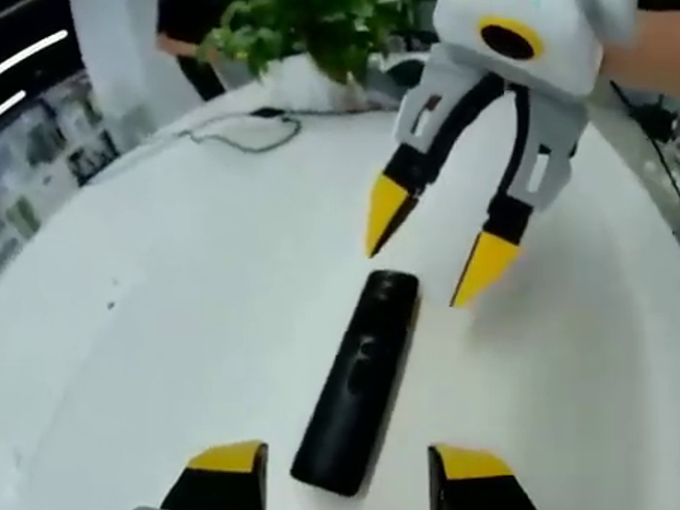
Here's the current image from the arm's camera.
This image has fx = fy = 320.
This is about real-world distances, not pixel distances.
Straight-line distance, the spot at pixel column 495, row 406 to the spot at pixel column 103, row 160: 2.720 m.
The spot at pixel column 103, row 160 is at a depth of 1.884 m.
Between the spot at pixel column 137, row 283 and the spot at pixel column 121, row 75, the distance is 2.403 m.
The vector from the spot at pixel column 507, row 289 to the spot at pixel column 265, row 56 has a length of 0.502 m.
